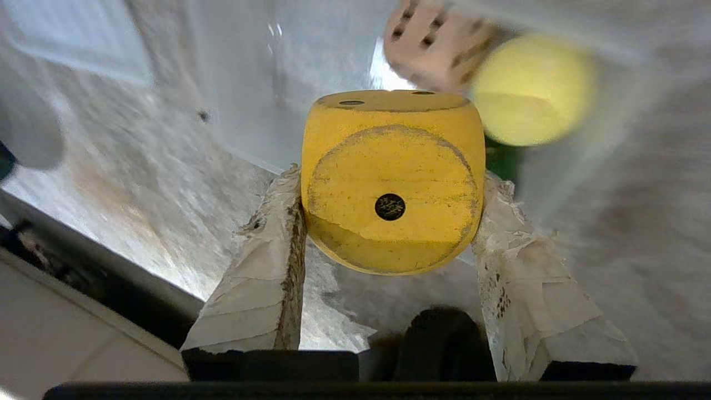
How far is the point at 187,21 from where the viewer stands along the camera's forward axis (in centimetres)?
38.6

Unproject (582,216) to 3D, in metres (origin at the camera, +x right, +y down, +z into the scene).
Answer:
(0.195, 0.012, 0.302)

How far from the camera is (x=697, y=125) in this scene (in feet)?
0.747

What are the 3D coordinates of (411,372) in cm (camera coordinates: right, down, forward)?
(6.9, 21.0, 43.7)

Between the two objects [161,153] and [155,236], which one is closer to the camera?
[161,153]

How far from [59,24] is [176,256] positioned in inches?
21.12

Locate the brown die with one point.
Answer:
[430,41]

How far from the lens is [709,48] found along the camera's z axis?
20.4 cm

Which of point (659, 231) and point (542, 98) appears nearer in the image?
point (542, 98)

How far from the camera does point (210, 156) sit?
530 millimetres

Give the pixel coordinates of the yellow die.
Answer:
[391,183]

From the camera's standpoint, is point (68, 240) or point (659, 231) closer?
point (659, 231)

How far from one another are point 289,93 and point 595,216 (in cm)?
31.1

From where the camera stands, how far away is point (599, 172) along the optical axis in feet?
0.898

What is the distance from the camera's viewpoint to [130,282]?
4.205ft

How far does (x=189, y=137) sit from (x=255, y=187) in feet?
0.410

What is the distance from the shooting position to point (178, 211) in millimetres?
704

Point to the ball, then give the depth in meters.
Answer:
[530,89], 0.214 meters

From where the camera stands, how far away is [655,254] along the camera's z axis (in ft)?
0.952

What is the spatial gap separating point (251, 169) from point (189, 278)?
0.578 m
